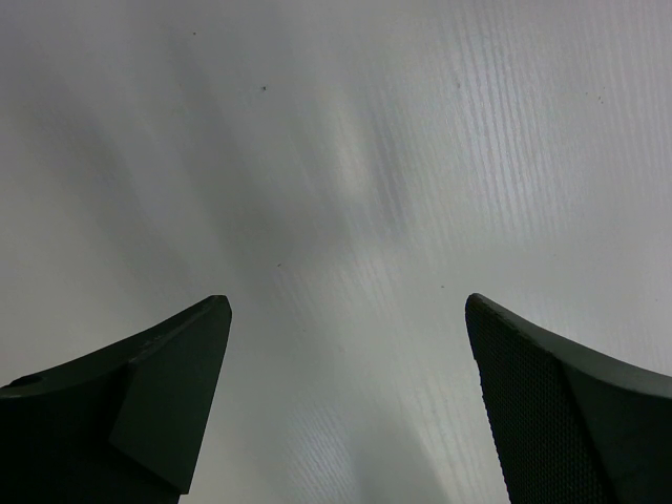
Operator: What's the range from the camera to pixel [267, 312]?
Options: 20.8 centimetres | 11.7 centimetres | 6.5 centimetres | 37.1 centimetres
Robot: 20.8 centimetres
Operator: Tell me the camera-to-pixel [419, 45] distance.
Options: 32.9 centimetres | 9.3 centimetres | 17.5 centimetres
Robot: 17.5 centimetres
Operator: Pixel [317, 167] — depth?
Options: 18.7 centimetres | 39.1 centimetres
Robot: 18.7 centimetres
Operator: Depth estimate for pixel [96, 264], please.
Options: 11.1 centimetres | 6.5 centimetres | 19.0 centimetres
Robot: 19.0 centimetres
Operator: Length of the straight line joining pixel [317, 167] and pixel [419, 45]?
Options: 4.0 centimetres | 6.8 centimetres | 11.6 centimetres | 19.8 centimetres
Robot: 6.8 centimetres
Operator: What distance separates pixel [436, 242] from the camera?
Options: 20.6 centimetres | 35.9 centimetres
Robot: 20.6 centimetres
